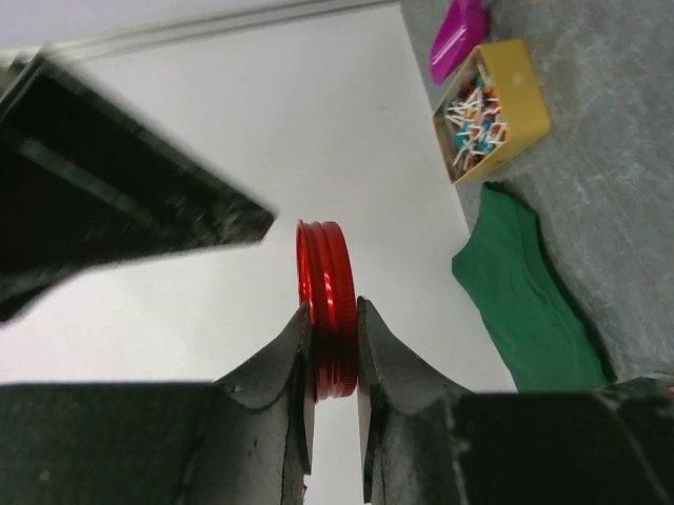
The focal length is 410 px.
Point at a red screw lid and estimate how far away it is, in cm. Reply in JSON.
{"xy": [323, 265], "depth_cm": 12.1}
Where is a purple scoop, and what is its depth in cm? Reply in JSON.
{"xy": [461, 31], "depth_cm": 50.2}
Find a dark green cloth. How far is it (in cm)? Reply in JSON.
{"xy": [549, 352], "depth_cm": 51.7}
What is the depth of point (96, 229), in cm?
12.6
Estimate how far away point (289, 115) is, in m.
0.747
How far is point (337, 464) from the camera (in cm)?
66.7
